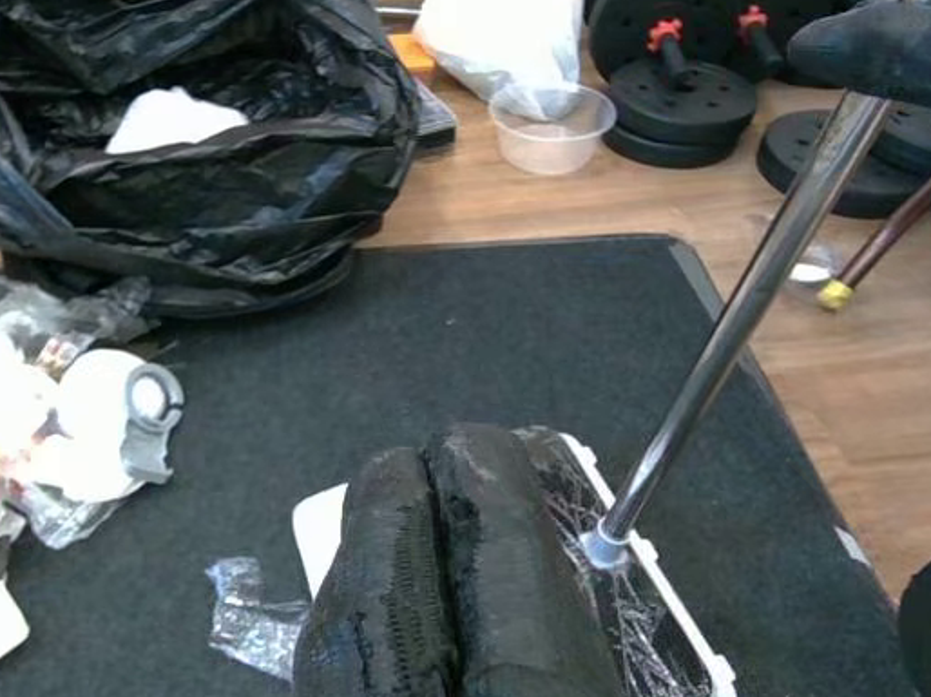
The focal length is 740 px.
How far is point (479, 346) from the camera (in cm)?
78.6
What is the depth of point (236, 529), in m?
0.634
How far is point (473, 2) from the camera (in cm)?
111.5
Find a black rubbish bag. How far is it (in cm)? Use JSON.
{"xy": [13, 75], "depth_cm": 79.6}
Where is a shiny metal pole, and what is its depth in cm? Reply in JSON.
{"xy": [850, 129], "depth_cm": 29.5}
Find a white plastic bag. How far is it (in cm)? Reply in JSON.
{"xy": [497, 24], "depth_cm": 110.2}
